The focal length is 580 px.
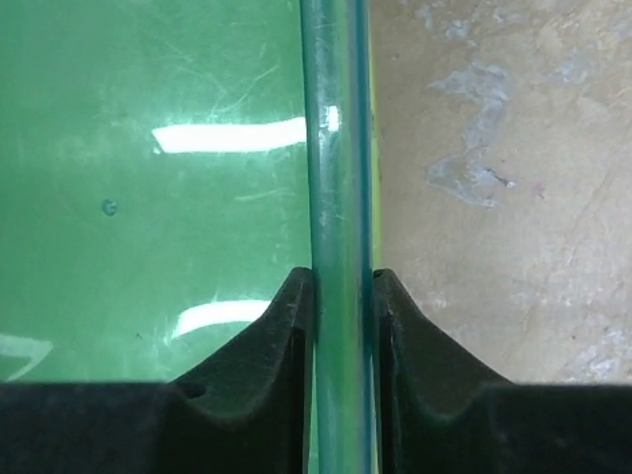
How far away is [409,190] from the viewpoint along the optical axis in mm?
249

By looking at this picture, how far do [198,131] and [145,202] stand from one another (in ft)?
0.12

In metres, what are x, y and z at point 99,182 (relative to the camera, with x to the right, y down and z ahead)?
(-0.089, -0.023, 0.246)

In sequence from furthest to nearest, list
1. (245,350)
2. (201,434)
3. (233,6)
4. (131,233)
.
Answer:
(131,233) → (233,6) → (245,350) → (201,434)

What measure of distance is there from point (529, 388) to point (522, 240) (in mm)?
224

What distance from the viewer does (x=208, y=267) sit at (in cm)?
24.7

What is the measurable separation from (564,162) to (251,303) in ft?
0.47

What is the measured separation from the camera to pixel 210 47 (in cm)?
22.8

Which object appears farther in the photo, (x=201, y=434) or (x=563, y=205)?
(x=563, y=205)

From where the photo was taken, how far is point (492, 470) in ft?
0.12

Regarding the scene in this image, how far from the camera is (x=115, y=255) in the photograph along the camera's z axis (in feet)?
0.82

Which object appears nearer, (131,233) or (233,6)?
(233,6)

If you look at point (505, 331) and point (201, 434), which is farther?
point (505, 331)

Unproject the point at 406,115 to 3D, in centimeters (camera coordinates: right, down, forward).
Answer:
(3.8, -5.1, 24.1)

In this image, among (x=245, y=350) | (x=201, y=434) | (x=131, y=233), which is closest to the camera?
(x=201, y=434)

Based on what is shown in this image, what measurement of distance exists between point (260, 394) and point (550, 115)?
0.20 metres

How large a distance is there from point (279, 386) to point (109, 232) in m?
0.19

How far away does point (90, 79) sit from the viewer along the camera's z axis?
23.7 centimetres

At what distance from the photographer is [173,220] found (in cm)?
24.5

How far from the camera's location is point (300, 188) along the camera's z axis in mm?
234

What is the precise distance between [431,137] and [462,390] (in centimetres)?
18.0

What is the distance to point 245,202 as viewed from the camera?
9.40 inches

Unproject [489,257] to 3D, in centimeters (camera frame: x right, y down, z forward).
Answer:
(7.6, 0.9, 25.0)
